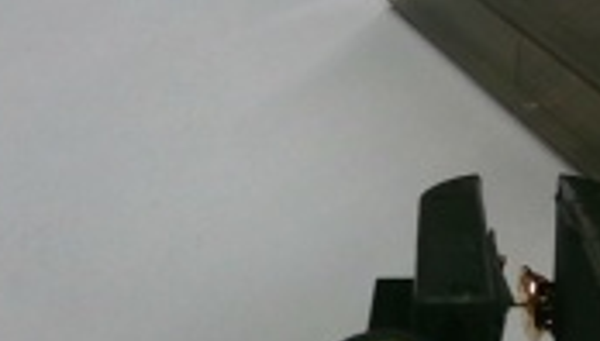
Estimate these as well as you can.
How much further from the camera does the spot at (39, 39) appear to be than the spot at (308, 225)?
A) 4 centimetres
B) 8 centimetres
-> B)
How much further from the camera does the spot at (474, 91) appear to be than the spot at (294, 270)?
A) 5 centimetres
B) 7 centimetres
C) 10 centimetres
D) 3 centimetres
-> D)
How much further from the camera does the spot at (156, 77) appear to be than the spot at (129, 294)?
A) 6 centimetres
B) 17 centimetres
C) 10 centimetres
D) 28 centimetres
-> A)
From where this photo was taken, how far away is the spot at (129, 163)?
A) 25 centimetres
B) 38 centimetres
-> A)
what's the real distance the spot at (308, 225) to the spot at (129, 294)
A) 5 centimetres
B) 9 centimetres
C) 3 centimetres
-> A)
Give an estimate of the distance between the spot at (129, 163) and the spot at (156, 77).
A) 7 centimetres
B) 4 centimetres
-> B)
